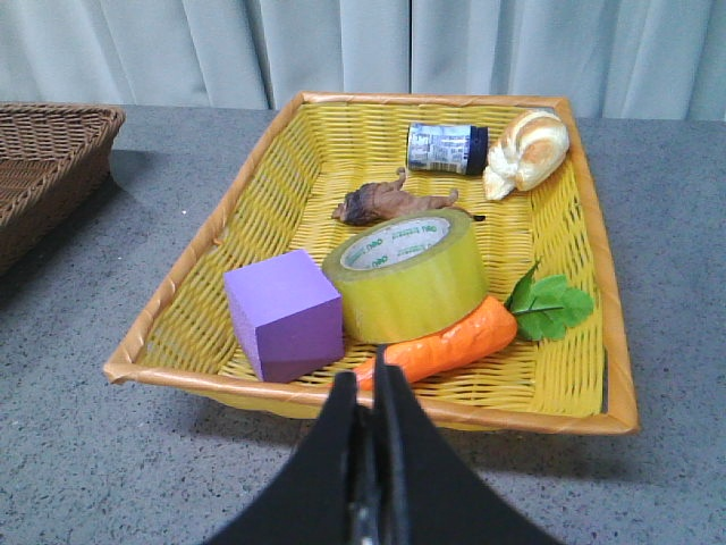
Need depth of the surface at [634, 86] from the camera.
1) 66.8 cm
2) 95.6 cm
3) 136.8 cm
1) 66.8 cm
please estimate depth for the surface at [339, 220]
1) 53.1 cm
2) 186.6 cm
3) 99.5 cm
1) 53.1 cm
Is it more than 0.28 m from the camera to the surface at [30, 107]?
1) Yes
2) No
1) Yes
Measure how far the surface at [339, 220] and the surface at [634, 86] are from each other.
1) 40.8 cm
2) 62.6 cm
1) 40.8 cm
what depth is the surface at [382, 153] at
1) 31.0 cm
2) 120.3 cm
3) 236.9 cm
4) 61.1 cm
4) 61.1 cm
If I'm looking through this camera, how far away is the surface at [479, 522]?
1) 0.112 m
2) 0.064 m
2) 0.064 m
